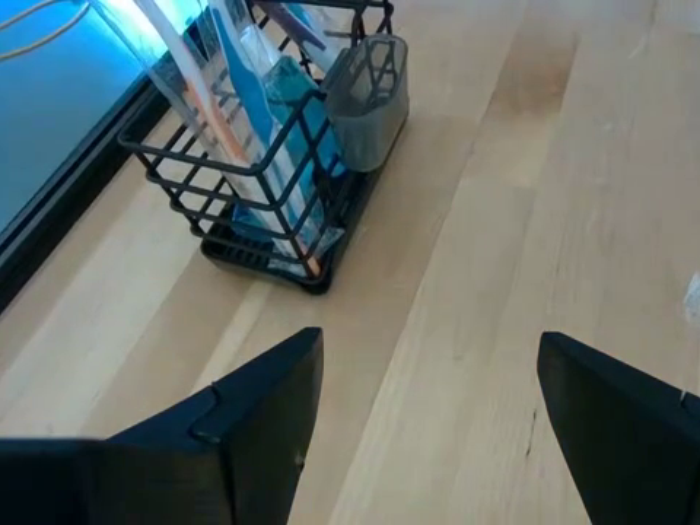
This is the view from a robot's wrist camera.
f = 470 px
[request] What's the camera depth reading for the spot at pixel 124,315? Give it in meters.
[reply] 0.288 m
[request] Tell me which of the spot at pixel 611,63 and the spot at pixel 419,45 sits nearer to the lens.
[reply] the spot at pixel 611,63
[request] What's the camera's distance to the spot at pixel 573,403? Give it in meters.
[reply] 0.086 m
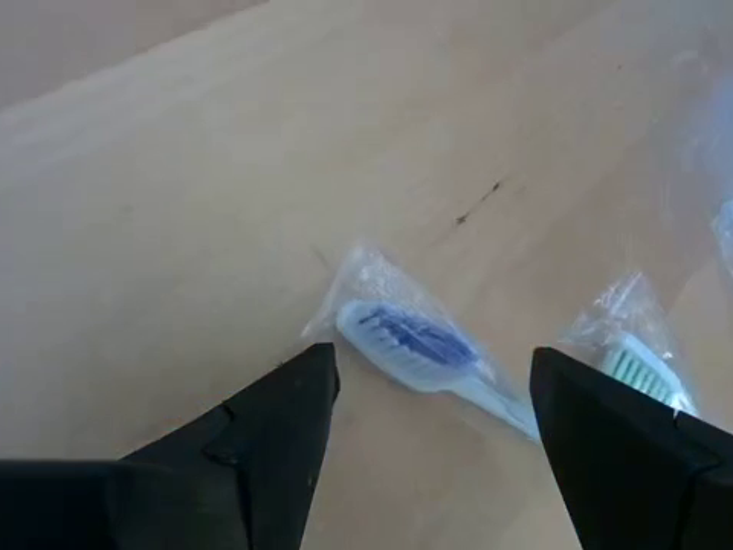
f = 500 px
[request] What's the camera depth reading for the spot at pixel 297,26? Give it in meters.
[reply] 0.127 m
[request] Tell me which of the spot at pixel 327,352 and the spot at pixel 341,144 sits nearer to the lens.
[reply] the spot at pixel 327,352
[request] What's the camera's distance to the spot at pixel 29,202? Give it in meters.
[reply] 0.097 m
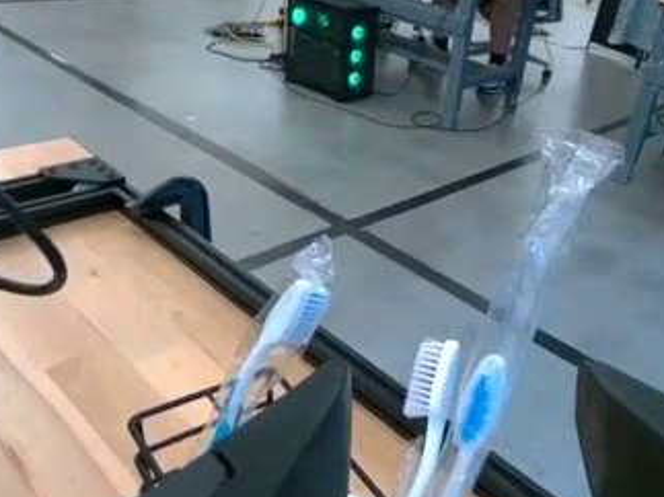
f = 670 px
[request] What's the camera depth reading for the spot at pixel 66,130? Give it in meters.
[reply] 2.985 m
[request] Tell me which of the spot at pixel 54,292 and the spot at pixel 136,146 sits nearer to the lens.
[reply] the spot at pixel 54,292
[request] What's the camera's distance to the spot at pixel 586,313? Give it in meters.
[reply] 2.042 m
